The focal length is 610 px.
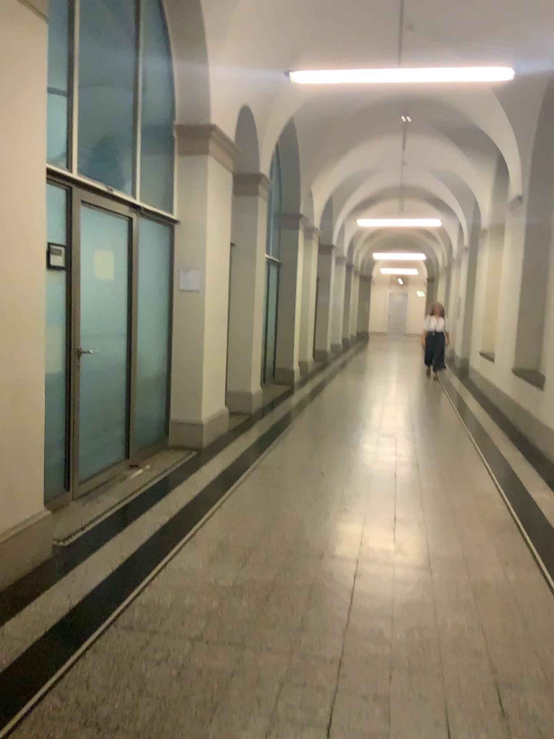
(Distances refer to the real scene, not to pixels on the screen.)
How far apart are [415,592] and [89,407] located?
2.70 metres

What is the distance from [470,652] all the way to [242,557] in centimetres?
130

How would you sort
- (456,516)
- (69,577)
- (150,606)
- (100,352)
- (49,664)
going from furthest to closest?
(100,352) → (456,516) → (69,577) → (150,606) → (49,664)

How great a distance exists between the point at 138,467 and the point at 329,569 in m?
2.19

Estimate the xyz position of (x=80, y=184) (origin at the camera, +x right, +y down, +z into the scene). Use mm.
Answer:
(-1329, -1203, 4180)

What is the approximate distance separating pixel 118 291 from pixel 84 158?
3.43 ft

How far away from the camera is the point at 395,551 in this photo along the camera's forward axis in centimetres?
352

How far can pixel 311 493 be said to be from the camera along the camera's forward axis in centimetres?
446

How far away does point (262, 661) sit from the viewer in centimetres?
242

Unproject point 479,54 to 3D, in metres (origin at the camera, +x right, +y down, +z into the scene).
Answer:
(1.34, -2.02, 4.05)

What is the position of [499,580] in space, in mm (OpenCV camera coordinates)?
(1170, 1146, 3213)

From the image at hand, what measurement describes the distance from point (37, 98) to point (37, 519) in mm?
2102

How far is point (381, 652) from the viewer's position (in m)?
2.51

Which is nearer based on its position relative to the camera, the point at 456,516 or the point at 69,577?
the point at 69,577

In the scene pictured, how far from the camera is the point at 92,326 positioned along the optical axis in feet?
14.9

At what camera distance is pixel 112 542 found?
3.50 m

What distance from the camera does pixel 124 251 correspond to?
4961 mm

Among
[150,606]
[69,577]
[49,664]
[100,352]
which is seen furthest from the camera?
[100,352]

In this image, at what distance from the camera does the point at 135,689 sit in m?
2.21

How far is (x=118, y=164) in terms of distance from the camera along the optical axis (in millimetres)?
4984

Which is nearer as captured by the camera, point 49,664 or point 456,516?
point 49,664

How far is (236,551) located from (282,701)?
129 centimetres
